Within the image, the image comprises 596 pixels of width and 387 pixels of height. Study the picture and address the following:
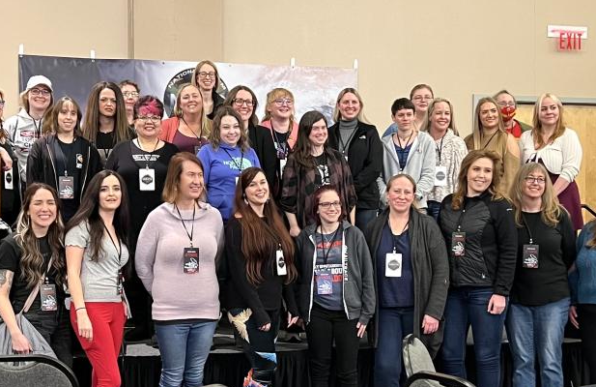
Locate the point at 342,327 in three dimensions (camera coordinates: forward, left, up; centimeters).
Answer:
(446, -24, -71)

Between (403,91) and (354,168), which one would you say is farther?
(403,91)

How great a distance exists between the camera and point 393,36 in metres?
7.67

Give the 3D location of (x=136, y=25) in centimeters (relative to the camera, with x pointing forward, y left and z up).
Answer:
(685, 134, 139)

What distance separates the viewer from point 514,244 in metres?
4.72

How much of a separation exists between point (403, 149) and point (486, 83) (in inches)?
113

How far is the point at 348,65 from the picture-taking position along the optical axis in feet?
24.8

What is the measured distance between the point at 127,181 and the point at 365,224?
1512mm

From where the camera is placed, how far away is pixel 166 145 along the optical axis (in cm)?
461

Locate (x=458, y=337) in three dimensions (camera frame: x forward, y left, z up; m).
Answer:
(4.82, -0.91, -0.82)

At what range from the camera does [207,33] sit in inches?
277

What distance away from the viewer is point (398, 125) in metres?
5.32

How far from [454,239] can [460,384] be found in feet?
6.86

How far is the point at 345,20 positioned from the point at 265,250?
12.6 ft

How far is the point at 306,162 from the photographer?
188 inches

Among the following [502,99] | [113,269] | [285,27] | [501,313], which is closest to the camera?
[113,269]

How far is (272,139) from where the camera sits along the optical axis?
5.07 m

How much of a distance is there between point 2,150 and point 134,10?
249 centimetres

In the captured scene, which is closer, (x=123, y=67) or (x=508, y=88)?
(x=123, y=67)

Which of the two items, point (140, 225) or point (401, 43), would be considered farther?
point (401, 43)

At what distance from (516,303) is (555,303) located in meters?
0.21

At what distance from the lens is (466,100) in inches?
309

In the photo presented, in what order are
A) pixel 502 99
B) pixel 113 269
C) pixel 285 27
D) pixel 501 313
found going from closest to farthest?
1. pixel 113 269
2. pixel 501 313
3. pixel 502 99
4. pixel 285 27
